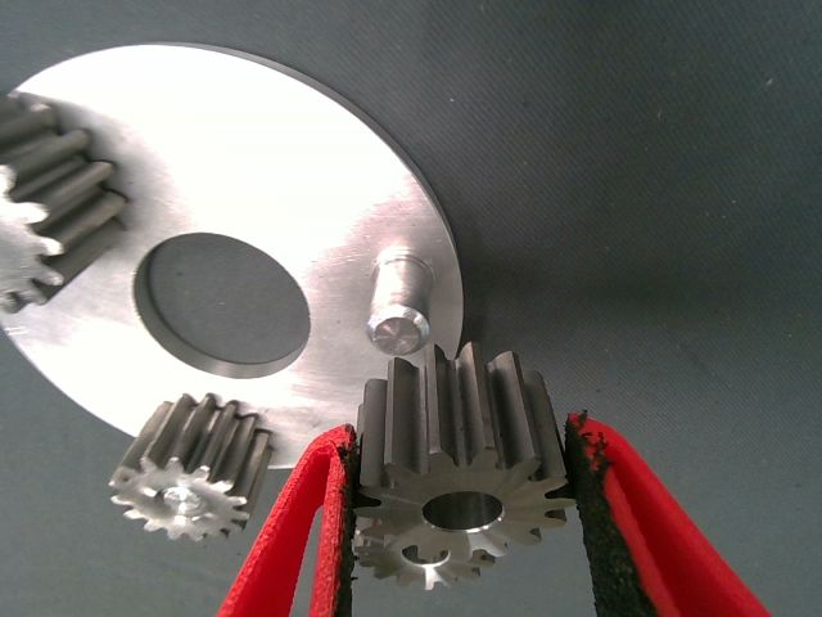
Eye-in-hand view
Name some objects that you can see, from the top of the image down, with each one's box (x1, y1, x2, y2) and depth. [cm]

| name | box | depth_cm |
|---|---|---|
| round metal plate | [1, 45, 462, 467] | 11.4 |
| metal pin | [367, 255, 434, 356] | 11.2 |

